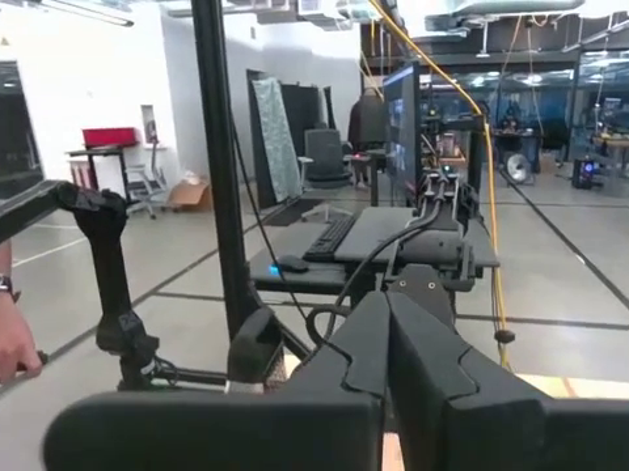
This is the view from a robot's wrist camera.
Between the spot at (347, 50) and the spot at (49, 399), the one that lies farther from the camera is the spot at (347, 50).
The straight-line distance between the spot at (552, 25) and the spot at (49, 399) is 7.2 meters.
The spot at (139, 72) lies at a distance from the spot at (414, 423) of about 6.6 meters.
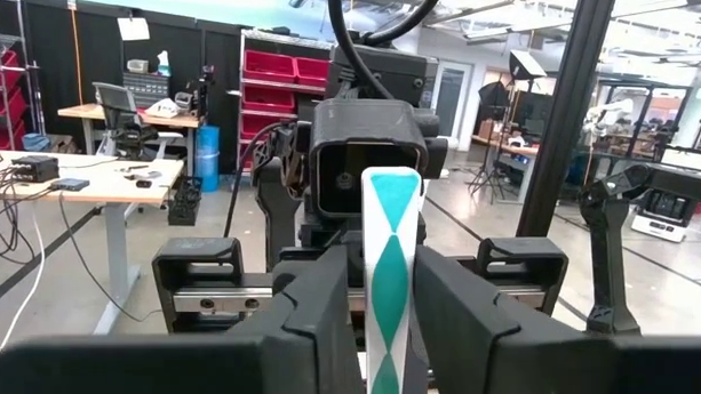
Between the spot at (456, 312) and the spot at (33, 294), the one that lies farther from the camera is the spot at (33, 294).
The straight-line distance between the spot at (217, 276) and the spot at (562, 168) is 0.5 meters.
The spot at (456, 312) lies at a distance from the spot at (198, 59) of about 4.8 meters.
